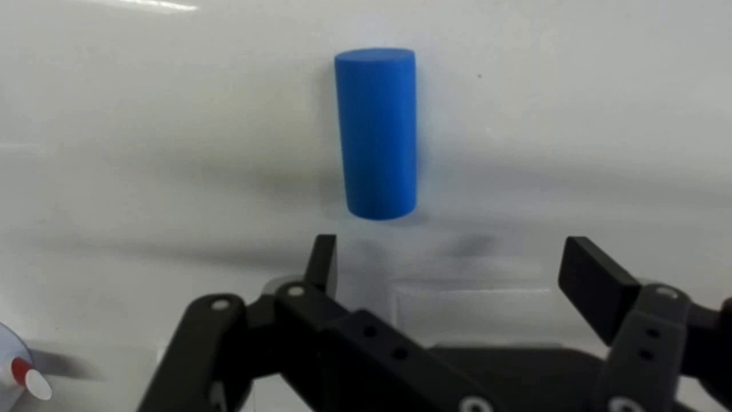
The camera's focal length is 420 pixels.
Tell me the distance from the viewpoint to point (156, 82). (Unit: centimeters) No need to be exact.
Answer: 16 centimeters
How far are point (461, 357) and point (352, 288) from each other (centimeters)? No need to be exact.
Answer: 13 centimeters
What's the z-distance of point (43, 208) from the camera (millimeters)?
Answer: 190 millimeters
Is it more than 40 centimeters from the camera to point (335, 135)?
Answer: nope
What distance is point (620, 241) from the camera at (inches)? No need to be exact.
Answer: 8 inches
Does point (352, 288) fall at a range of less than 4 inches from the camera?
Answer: nope
